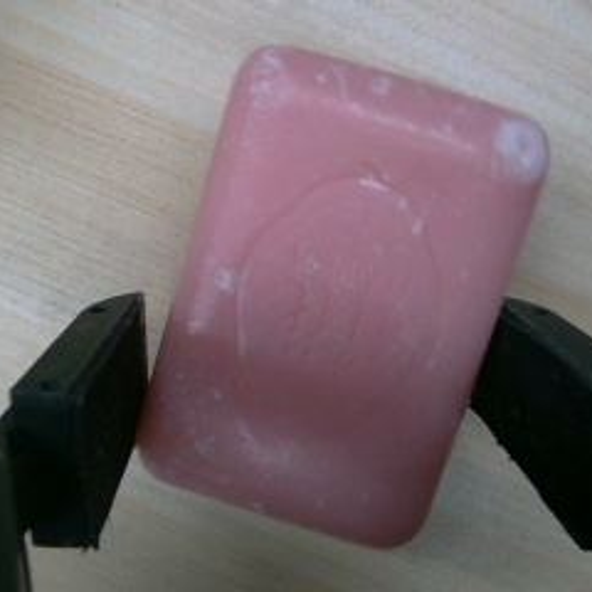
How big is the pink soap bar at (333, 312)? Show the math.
True size ≈ 7.3 cm
Edge pixels: (273, 513), (405, 79)
Apparent size = √((405 - 273)² + (513 - 79)²) = 454 px
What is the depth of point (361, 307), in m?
0.074
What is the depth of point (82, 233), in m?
0.115
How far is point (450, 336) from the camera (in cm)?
7.5
